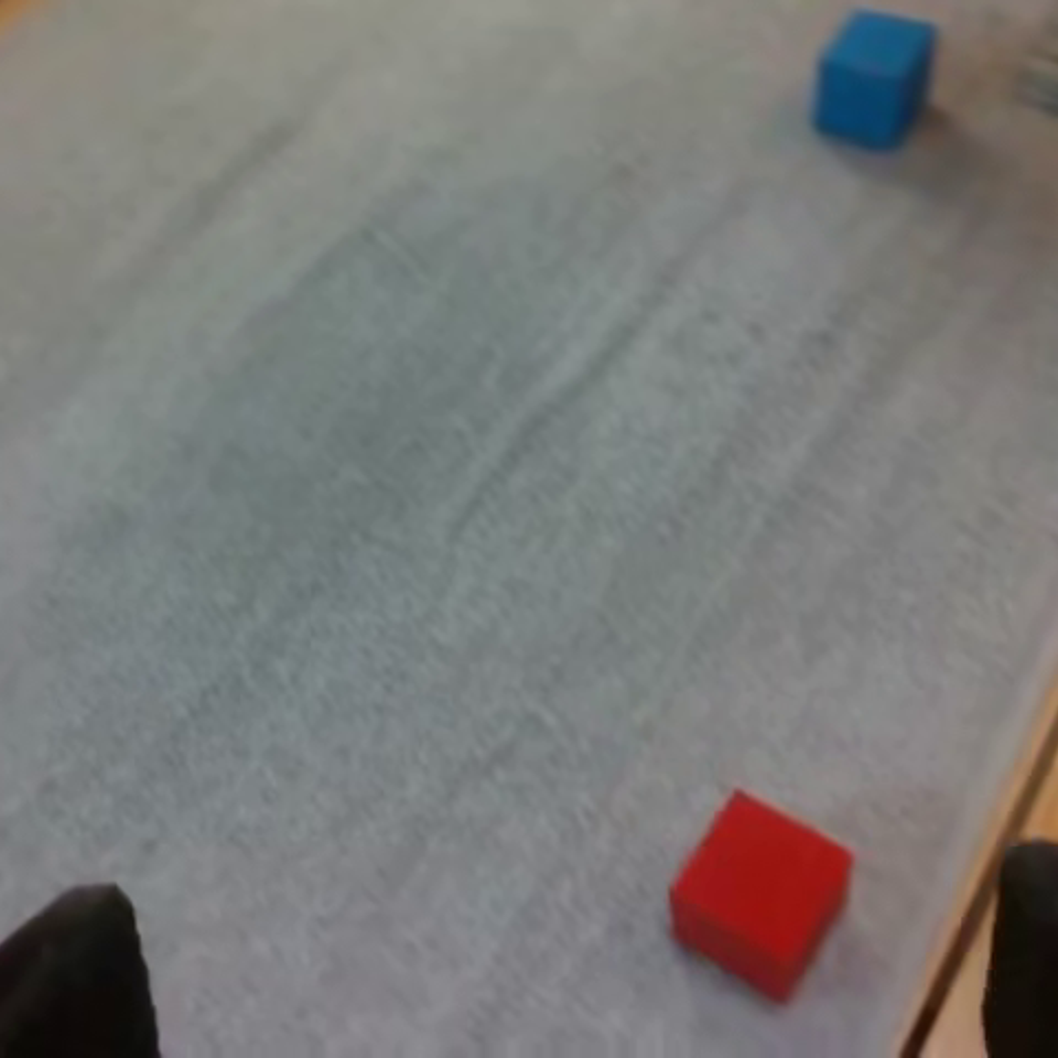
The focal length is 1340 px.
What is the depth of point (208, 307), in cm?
61.7
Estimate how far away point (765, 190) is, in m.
0.61
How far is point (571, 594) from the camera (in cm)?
49.6
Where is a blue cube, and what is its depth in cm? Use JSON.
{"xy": [871, 80], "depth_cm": 58.8}
